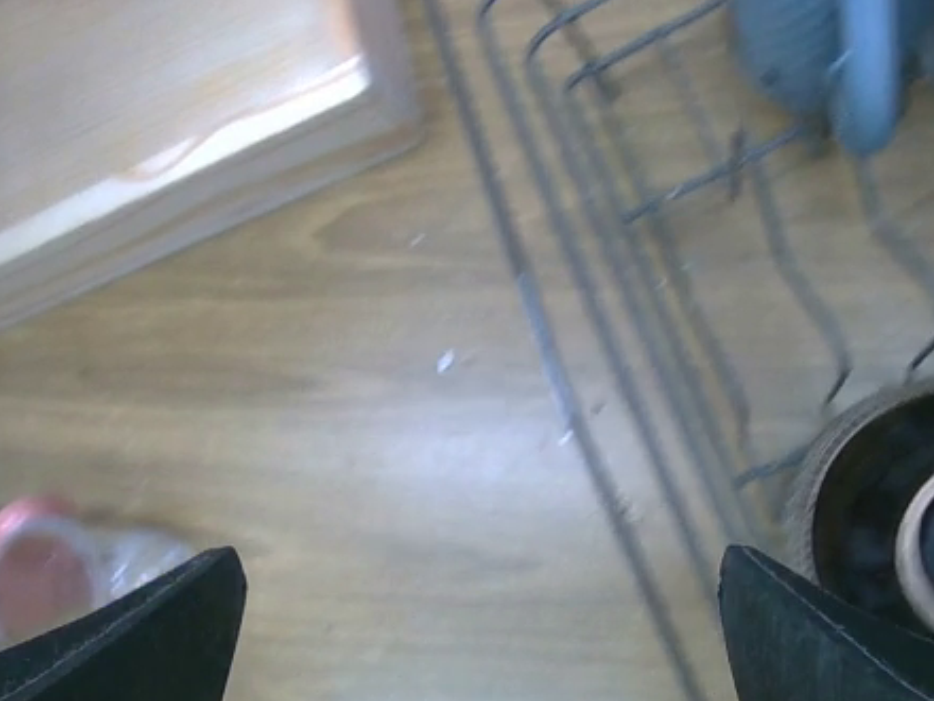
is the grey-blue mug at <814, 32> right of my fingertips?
yes
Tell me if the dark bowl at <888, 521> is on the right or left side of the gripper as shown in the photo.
right
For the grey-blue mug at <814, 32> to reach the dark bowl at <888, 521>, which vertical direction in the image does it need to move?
down
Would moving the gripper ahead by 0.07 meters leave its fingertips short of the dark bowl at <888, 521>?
no
